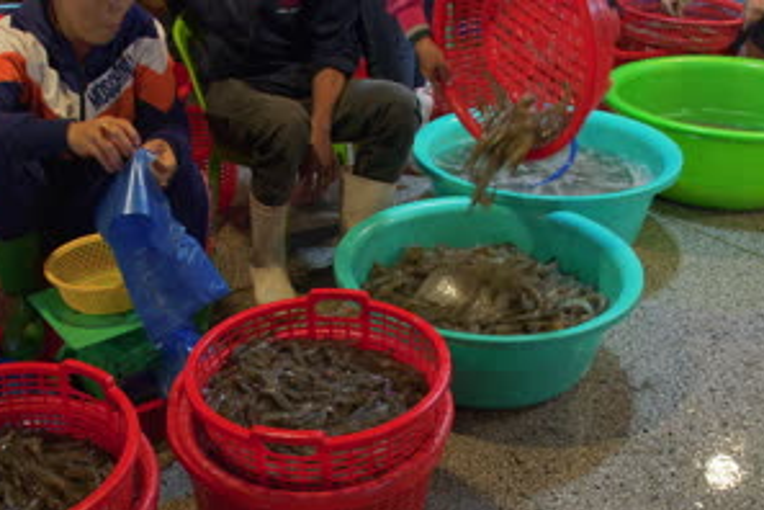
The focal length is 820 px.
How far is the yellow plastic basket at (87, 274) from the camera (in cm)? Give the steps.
Edges: (76, 238), (109, 315)
Physical size ≈ 20.9 cm
Size in pixels = √((109 - 76)² + (315 - 238)²) = 84 px
Depth = focal length × physical size / size in pixels = 820 × 20.9 / 84 = 204.0 cm
